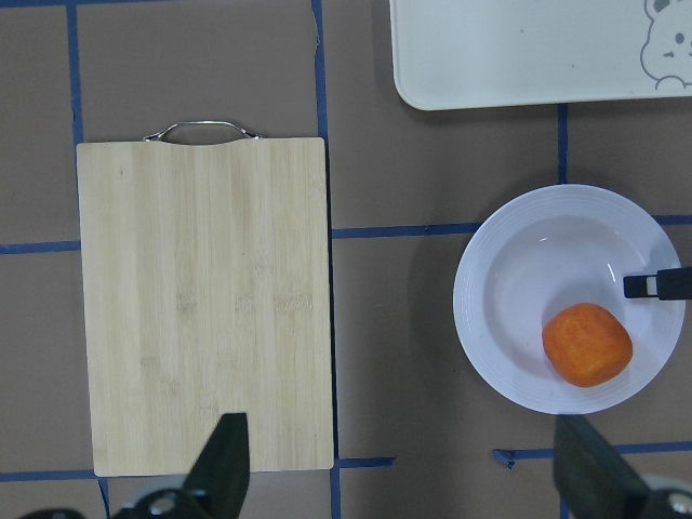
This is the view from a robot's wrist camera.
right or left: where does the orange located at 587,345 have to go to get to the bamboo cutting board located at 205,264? left
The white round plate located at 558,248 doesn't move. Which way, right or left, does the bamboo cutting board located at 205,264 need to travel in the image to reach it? right
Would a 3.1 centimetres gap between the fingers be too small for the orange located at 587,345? yes
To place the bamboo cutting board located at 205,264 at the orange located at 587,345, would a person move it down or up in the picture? down
